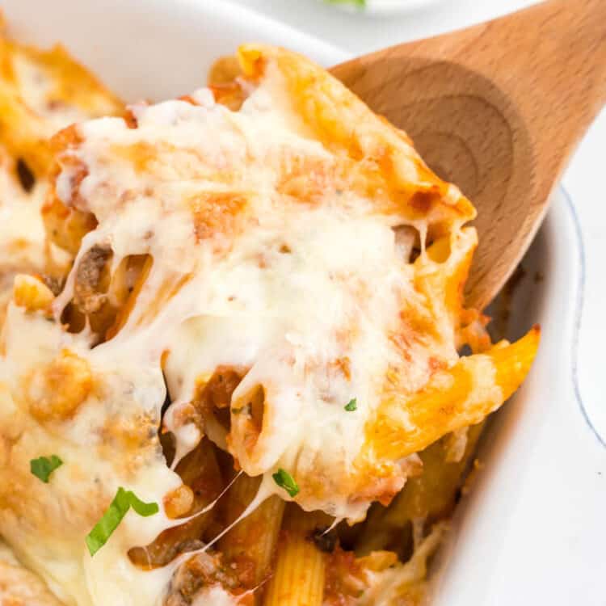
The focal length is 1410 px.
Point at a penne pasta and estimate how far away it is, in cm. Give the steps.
Location: (251, 532)
Edge pixels: (250, 477), (258, 593)
Span in pixels = √((258 − 250)² + (593 − 477)²) = 116 px
Actual span ≈ 2.6 cm
Distance = focal length × actual span / span in pixels = 1410 × 2.6 / 116 = 31.6 cm
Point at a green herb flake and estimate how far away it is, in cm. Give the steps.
Location: (117, 517)
Edge pixels: (86, 544), (139, 498)
Span in pixels = √((139 − 86)² + (544 − 498)²) = 70 px
Actual span ≈ 1.5 cm
Distance = focal length × actual span / span in pixels = 1410 × 1.5 / 70 = 30.2 cm
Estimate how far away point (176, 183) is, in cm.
32.9
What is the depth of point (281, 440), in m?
0.297
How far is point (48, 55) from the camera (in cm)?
42.4
